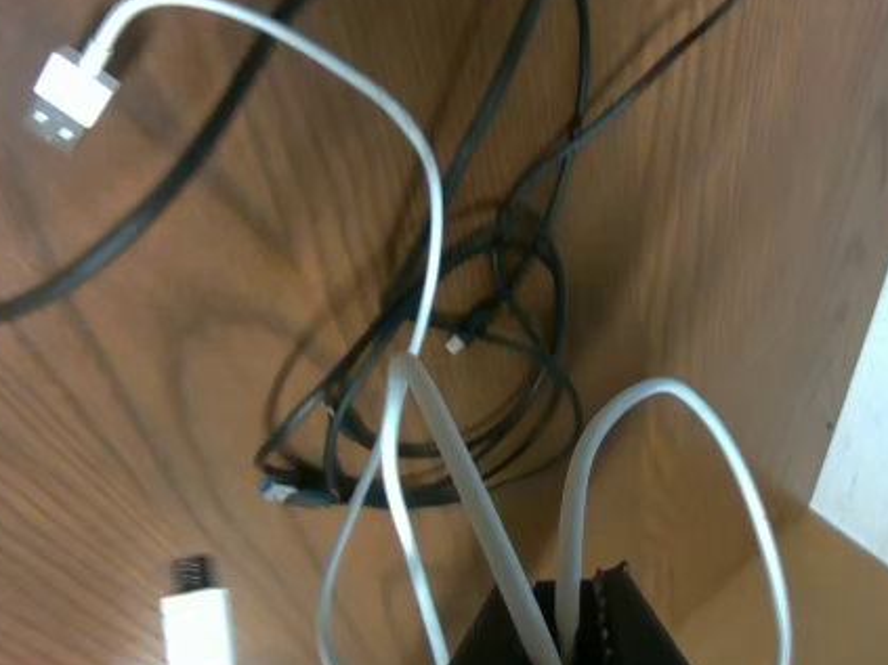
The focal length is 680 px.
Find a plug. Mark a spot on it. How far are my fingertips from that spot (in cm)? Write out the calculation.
Where the fingertips would meet: pixel (539, 605), depth ≈ 9.5 cm
Plug: pixel (74, 89), depth ≈ 18.8 cm
Forward = object depth − fingertip depth = 18.8 − 9.5 = 9.3 cm
Right of the fingertips ≈ -13.0 cm
Down from the fingertips ≈ -11.0 cm
Distance = √(forward² + right² + down²) = √(9.3² + (-13.0)² + (-11.0)²) = 19.4 cm
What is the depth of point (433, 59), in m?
0.25
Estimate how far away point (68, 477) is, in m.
0.25
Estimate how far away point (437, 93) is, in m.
0.26
